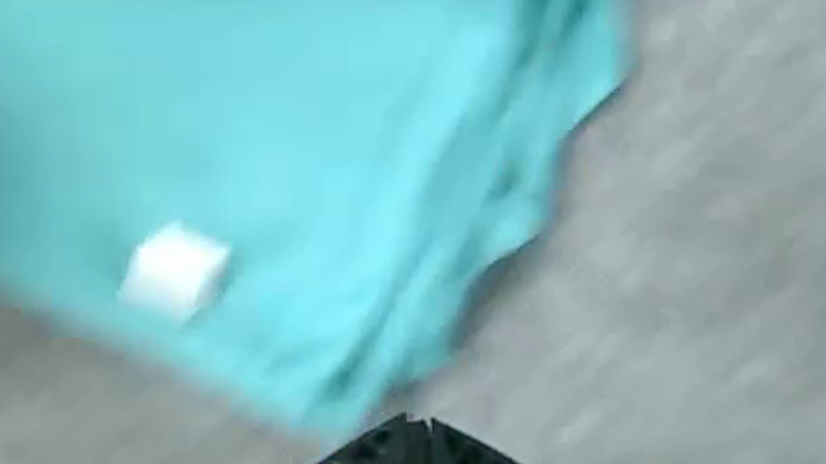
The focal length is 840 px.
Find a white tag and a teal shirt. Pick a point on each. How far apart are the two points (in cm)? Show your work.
White tag: pixel (175, 270), depth ≈ 21.6 cm
Teal shirt: pixel (238, 95), depth ≈ 20.6 cm
Difference in the image plane ≈ 4.6 cm
Depth difference = 21.6 − 20.6 = 1.0 cm
Straight-line distance = √(difference in the image plane² + depth difference²) = √(4.6² + 1.0²) = 4.7 cm
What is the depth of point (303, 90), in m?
0.207
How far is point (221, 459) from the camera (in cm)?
23.1
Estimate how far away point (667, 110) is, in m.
0.216
